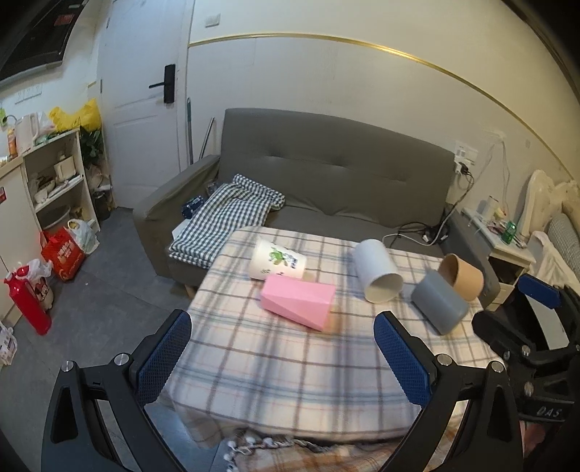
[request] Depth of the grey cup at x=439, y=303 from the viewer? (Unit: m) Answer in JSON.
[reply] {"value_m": 0.292}
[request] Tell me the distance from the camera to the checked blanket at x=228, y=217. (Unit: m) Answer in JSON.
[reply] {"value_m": 0.824}
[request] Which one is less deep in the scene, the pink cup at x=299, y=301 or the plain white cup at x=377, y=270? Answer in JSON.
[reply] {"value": "pink cup"}
